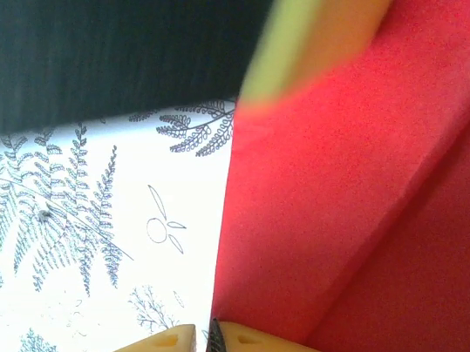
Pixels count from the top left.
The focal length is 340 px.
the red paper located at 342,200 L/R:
right
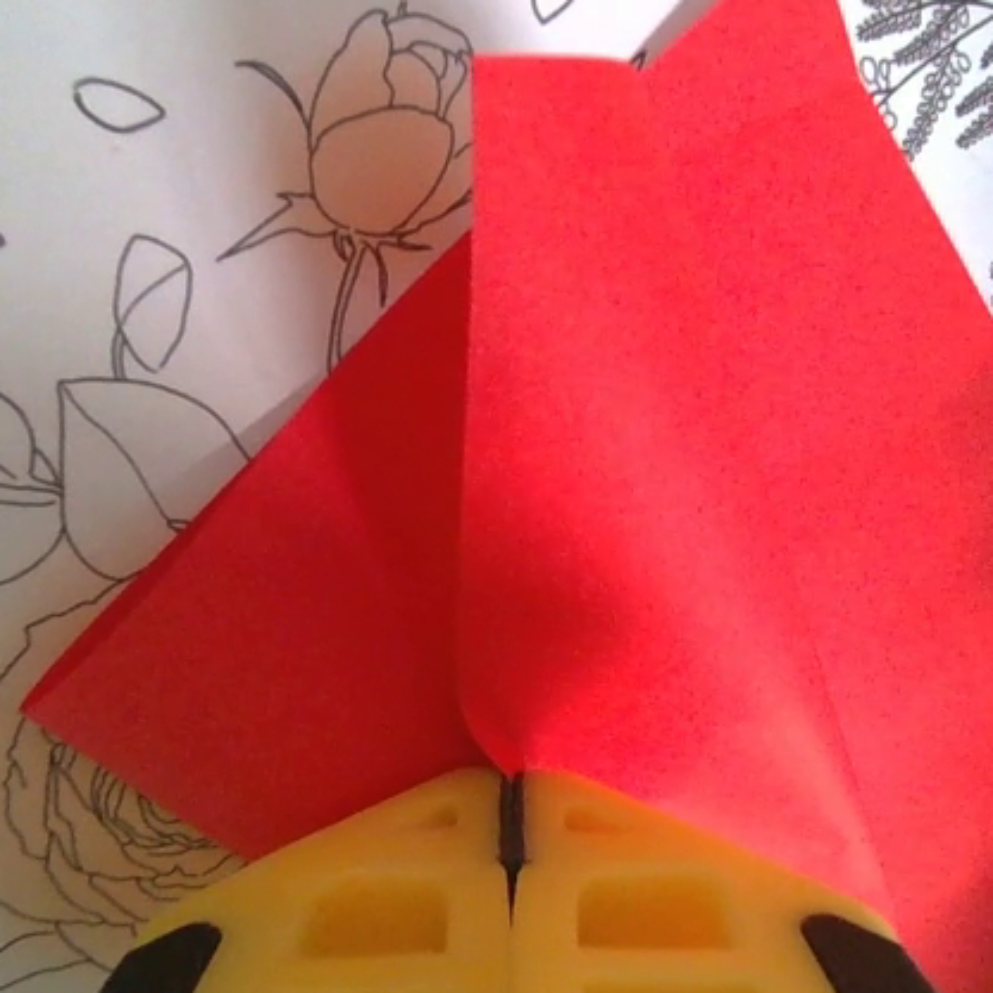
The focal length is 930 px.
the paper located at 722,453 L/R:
right
